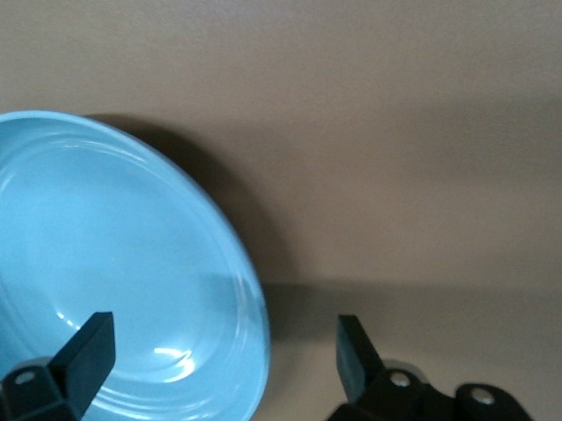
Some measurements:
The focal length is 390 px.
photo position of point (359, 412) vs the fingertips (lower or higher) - lower
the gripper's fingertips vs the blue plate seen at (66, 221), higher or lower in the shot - lower
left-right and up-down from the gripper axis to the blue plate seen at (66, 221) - 4 in left, 1 in up
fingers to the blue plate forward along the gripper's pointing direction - 2 in
